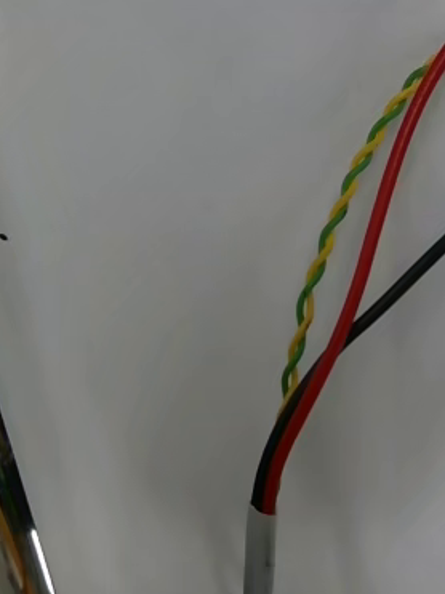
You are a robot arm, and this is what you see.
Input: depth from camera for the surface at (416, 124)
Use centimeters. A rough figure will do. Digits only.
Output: 10
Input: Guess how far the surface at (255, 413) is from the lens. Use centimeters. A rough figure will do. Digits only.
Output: 11
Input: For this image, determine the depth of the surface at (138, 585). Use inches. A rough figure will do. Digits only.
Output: 5
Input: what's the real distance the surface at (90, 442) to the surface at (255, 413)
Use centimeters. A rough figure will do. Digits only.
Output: 3
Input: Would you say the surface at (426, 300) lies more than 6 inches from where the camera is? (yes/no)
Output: no
